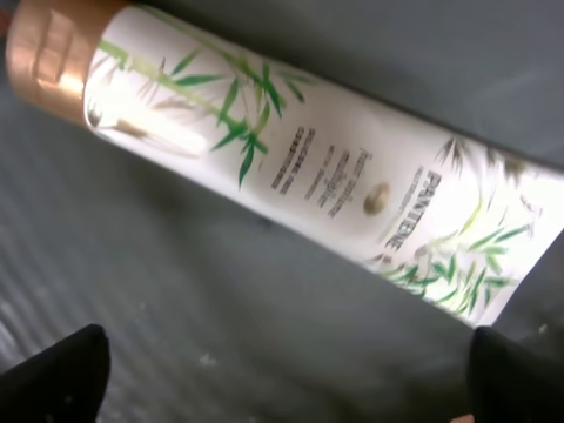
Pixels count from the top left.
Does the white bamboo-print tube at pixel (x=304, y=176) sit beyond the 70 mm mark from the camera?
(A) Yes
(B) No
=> A
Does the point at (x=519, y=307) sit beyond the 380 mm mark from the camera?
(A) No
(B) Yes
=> A
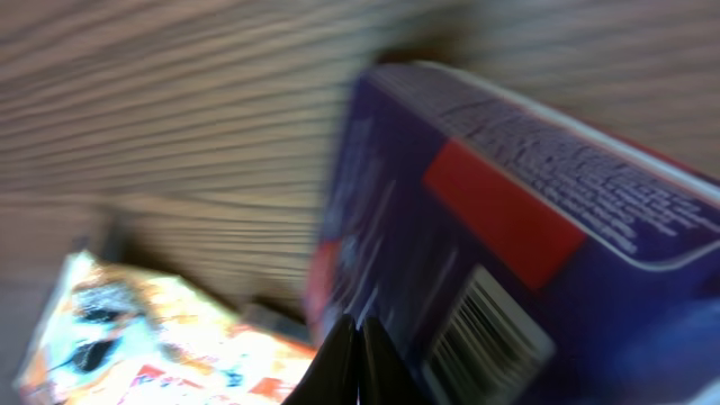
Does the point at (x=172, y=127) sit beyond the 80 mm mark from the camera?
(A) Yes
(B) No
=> A
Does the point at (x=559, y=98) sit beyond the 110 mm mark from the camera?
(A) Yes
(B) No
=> A
